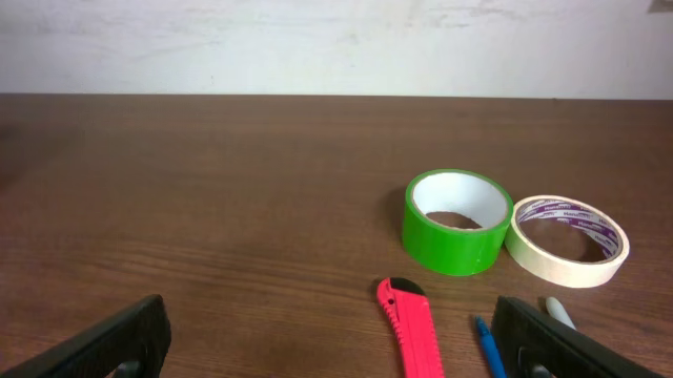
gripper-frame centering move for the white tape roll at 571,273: Right by 19 cm, then down by 10 cm.
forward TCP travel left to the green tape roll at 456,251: 16 cm.
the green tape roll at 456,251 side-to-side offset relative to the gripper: Right by 10 cm.
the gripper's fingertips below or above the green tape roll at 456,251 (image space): Below.
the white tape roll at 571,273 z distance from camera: 27 cm.
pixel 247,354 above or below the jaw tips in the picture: Below.
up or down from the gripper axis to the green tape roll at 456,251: Down.
